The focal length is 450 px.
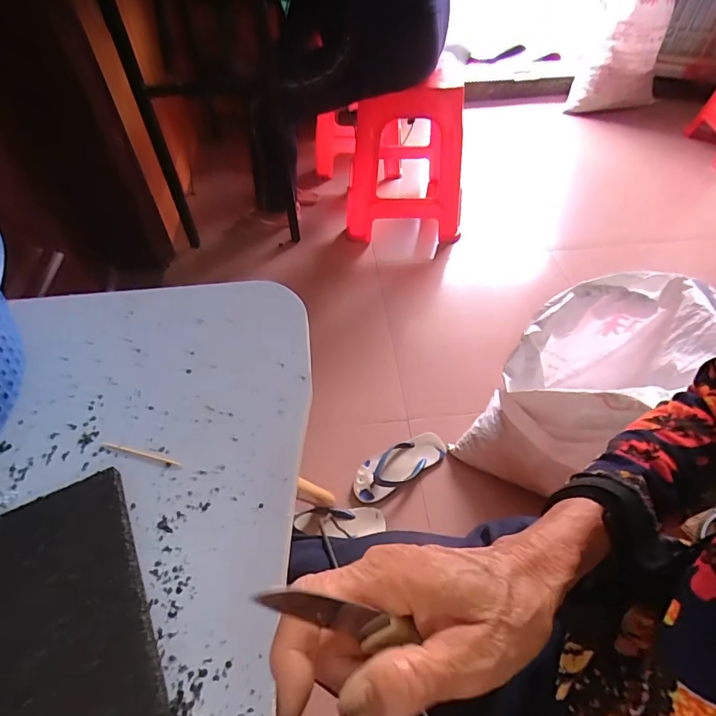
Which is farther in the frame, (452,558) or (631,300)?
(631,300)

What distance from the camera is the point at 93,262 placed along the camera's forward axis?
1.328m

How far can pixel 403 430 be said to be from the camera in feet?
3.864

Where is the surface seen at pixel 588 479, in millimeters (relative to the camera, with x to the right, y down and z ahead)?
(139, 73, 269)

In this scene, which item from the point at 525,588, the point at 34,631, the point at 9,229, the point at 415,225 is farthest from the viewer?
the point at 415,225

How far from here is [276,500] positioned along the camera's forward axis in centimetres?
28.1

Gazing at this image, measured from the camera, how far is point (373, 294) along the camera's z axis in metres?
1.640

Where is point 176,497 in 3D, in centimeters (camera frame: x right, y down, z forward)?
(-11.5, 8.8, 28.3)

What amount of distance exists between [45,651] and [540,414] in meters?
0.647

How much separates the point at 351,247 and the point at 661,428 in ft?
5.081

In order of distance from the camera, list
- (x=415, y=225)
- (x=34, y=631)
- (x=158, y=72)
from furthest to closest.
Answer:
1. (x=415, y=225)
2. (x=158, y=72)
3. (x=34, y=631)

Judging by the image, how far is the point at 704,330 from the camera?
0.642 meters

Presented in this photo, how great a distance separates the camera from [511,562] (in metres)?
0.214

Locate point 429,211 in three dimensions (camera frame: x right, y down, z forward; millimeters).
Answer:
(271, -555, 1691)

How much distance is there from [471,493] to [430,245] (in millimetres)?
1064

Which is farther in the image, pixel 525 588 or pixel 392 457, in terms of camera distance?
pixel 392 457

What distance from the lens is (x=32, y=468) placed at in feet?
0.972

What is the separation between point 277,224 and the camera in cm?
171.2

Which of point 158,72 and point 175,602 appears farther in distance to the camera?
point 158,72

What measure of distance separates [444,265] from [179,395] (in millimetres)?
1581

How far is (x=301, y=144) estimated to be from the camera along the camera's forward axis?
2228mm

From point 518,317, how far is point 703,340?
1.409 metres

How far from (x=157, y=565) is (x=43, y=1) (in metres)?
1.110
